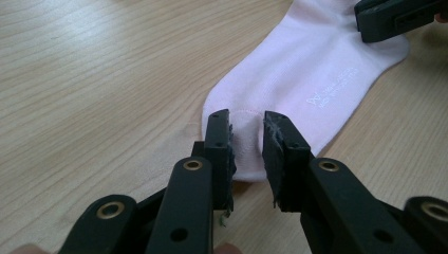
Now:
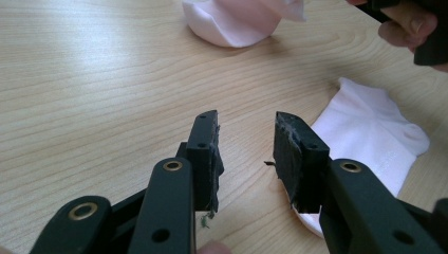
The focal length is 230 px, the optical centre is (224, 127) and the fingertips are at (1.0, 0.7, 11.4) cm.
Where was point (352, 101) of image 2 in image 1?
[310, 12]
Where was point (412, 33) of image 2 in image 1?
out of view
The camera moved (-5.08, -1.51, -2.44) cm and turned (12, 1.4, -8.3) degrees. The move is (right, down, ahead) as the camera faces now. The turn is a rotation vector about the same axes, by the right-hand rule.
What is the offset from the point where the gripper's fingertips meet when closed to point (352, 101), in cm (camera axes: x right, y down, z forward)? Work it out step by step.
Match in image 1: (310, 12)
Lens distortion: small
With the camera's turn undone = (310, 12) rotated by (-12, -1.4, 8.3) degrees = (309, 80)
Disparity in x = 309 - 352 = -43 px
Pixels from centre = 309 - 224 = 85 px
Depth = (focal length * move right - pixels from centre * move ahead) / disparity = (230 * (-5.08) - 85 * (-2.44)) / (-43) = (-1168.4 - (-207.4)) / (-43) = -961 / (-43) = 22.3 cm
Right of the camera = (x - centre x) * depth / focal length = (352 - 224) * 22.3 / 230 = 12.4 cm
Down from the camera = (y - centre y) * depth / focal length = (101 - 127) * 22.3 / 230 = -2.5 cm
Offset = (right, down, depth) - fingertips = (12.4, -2.5, 22.3) - (1.0, 0.7, 11.4) = (11.4, -3.2, 10.9) cm
Would closing now pinch that exact spot? no
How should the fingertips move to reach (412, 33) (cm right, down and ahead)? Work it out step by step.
Match in image 1: out of view, so can't triangulate
Estimated depth: about 18.2 cm
Right of the camera: about 15.1 cm
Down from the camera: about -7.5 cm
Offset = (right, down, depth) - fingertips = (15.1, -7.5, 18.2) - (1.0, 0.7, 11.4) = (14.1, -8.2, 6.8) cm
Would closing now pinch that exact spot? no
